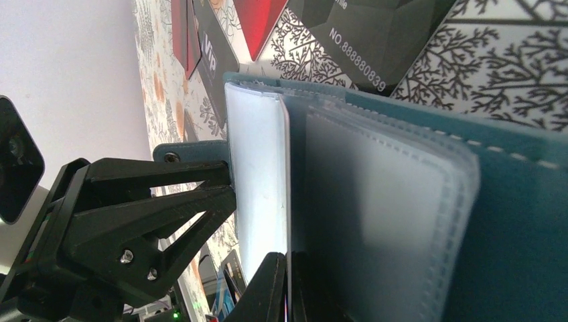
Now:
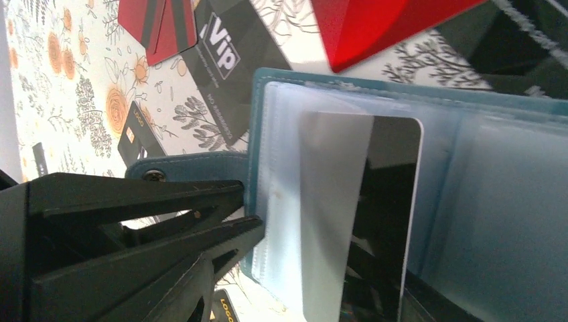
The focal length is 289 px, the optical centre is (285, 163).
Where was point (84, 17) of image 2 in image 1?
[163, 55]
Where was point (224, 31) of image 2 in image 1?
[209, 43]
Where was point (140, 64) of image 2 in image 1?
[184, 80]
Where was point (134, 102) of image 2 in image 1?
[185, 110]
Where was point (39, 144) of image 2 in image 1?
hidden
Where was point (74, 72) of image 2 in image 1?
[163, 96]
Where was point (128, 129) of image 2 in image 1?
[185, 131]
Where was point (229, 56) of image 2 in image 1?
[213, 60]
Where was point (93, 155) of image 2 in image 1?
hidden
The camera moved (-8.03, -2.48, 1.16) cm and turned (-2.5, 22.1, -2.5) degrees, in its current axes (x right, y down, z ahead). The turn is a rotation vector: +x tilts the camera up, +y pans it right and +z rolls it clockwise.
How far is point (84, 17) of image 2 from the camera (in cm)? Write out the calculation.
Same point in image 1: (163, 55)
Lens distortion: small
Corrected for the turn = (163, 55) rotated by (2.5, -22.1, 2.5) degrees = (-1, -5)
Parallax in x = -1 - 84 = -85 px
Pixels from centre = -1 - 285 = -286 px
Depth = (focal length * move right - pixels from centre * move ahead) / parallax = (289 * (-8.03) - (-286) * 1.16) / (-85) = (-2320.67 - (-331.76)) / (-85) = -1988.91 / (-85) = 23.4 cm
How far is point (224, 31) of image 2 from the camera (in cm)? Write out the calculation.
Same point in image 1: (209, 43)
Lens distortion: small
Corrected for the turn = (209, 43) rotated by (2.5, -22.1, 2.5) degrees = (72, -6)
Parallax in x = 72 - 224 = -152 px
Pixels from centre = 72 - 285 = -213 px
Depth = (focal length * move right - pixels from centre * move ahead) / parallax = (289 * (-8.03) - (-213) * 1.16) / (-152) = (-2320.67 - (-247.08)) / (-152) = -2073.59 / (-152) = 13.6 cm
